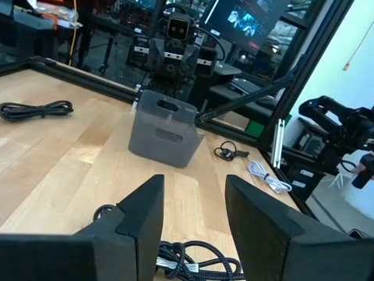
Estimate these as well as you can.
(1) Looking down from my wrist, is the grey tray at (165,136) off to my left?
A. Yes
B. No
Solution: A
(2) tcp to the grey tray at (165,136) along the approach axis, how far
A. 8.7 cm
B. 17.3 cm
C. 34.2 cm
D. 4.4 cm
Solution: C
